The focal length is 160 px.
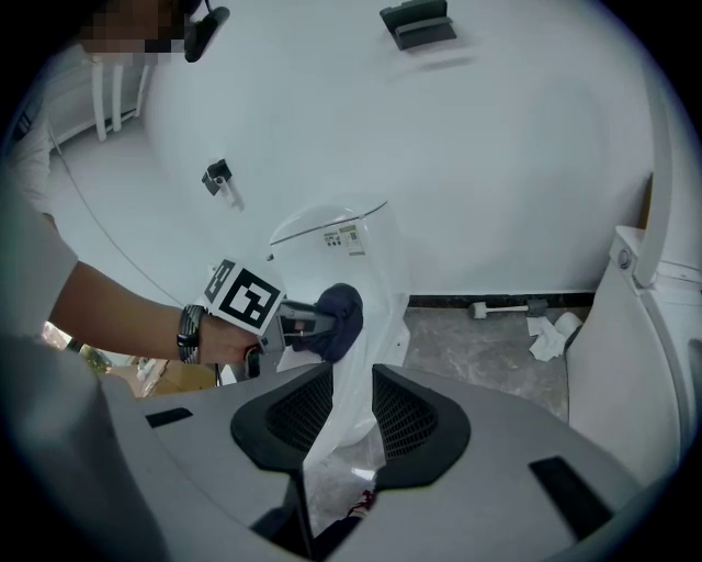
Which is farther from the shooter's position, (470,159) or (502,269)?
(502,269)

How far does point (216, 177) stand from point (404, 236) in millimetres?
1017

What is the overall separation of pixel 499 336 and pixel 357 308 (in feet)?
2.290

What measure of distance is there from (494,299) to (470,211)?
1.400 ft

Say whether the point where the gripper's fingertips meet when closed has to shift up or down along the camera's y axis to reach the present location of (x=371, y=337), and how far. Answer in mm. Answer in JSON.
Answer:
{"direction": "down", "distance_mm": 63}

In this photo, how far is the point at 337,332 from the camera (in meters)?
0.277

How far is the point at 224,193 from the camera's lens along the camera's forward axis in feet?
2.576

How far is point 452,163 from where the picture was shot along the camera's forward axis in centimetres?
38.7

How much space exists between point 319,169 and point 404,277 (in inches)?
20.18

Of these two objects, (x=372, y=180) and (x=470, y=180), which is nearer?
(x=470, y=180)

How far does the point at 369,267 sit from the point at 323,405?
308mm

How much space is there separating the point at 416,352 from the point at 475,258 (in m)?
0.459

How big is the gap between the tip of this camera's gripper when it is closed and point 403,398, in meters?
0.047

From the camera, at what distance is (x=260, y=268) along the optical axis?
122.4 cm

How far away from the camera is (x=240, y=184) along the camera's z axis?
0.729 metres

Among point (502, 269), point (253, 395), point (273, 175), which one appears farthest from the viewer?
point (273, 175)

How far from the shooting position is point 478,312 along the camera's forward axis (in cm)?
63.2

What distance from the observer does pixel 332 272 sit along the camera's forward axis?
1.457ft

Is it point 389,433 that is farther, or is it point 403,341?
point 403,341

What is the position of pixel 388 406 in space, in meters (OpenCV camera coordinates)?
(0.021, 0.074, 0.085)

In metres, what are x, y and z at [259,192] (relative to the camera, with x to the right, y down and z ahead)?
(-0.494, -0.475, 0.726)

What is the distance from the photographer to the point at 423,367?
605 millimetres

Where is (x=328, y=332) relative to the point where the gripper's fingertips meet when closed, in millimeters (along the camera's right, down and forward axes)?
(-37, 29, 167)

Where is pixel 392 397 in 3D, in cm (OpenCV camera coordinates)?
(2.2, 6.5, 8.2)

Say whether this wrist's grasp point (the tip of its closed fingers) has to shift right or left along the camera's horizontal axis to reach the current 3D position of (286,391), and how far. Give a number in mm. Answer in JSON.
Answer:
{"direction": "left", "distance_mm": 26}

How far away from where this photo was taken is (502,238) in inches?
18.00

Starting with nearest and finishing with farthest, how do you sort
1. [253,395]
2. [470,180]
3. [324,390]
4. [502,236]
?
[253,395] < [324,390] < [470,180] < [502,236]
